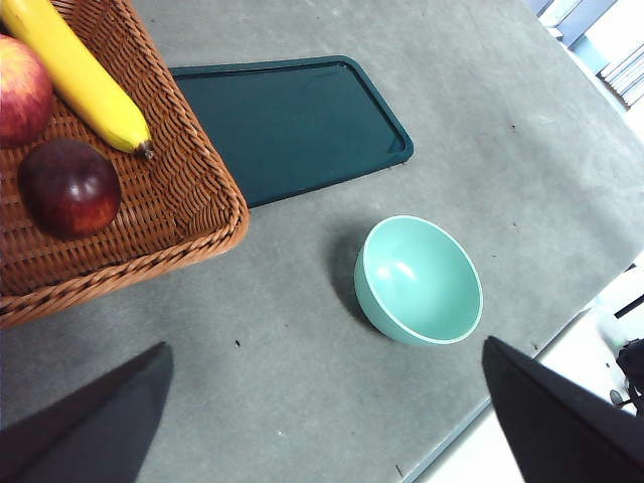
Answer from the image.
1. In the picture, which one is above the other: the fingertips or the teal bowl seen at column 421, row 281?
The teal bowl seen at column 421, row 281
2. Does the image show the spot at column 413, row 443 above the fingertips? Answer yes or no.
No
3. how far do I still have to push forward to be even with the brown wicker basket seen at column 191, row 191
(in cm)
24.0 centimeters
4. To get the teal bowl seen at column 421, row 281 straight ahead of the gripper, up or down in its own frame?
Down
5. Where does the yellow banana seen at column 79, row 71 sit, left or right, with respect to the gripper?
Left
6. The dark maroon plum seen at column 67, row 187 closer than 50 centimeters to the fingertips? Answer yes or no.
Yes
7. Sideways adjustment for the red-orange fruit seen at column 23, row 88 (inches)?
Left 7.9 inches
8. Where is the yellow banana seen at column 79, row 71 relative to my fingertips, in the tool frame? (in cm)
Left 18.8 centimeters, up 7.0 centimeters, forward 26.1 centimeters
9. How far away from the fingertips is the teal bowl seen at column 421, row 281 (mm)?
336 millimeters
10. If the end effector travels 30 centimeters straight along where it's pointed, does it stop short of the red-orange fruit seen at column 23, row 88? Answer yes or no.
No
